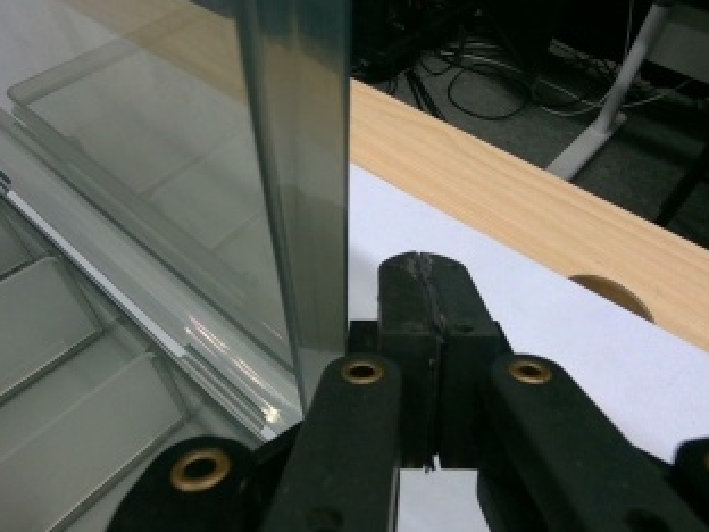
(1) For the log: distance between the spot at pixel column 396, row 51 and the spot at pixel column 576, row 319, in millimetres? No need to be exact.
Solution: 1513mm
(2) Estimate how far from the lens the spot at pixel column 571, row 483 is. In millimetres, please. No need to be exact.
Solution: 51mm
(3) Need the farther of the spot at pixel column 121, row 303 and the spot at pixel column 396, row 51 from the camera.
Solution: The spot at pixel column 396, row 51
